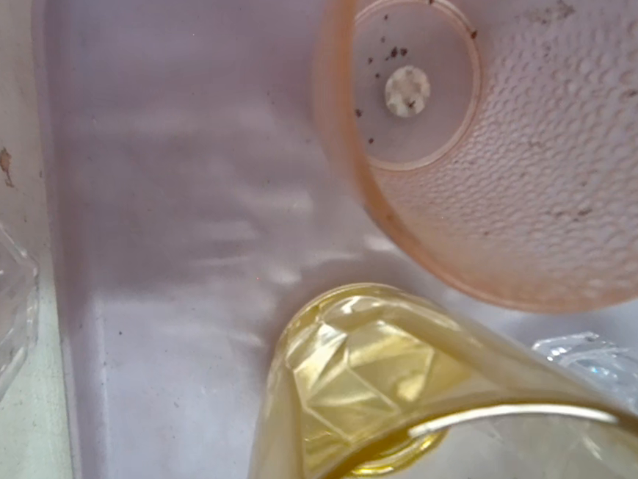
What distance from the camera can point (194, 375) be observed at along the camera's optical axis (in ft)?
0.516

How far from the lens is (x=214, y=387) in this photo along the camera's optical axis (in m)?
0.159

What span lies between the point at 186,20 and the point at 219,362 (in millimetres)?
98

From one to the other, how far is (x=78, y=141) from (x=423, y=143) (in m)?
0.102

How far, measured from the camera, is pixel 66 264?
136 millimetres

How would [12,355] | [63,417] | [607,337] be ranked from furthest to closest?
[607,337]
[63,417]
[12,355]

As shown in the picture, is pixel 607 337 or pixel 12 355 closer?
pixel 12 355

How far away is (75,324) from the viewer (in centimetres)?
14.1

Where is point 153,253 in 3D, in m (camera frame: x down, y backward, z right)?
(0.004, -0.147, -0.052)

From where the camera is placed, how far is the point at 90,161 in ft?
0.449

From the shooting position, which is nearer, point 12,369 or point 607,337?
point 12,369

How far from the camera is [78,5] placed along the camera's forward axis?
0.129m

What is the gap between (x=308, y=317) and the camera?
159 mm

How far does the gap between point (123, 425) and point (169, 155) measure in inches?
3.38

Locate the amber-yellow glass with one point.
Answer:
(408, 374)

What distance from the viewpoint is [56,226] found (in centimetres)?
13.2

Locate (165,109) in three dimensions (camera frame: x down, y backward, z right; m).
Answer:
(-0.035, -0.139, -0.045)

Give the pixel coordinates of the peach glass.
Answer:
[599,53]
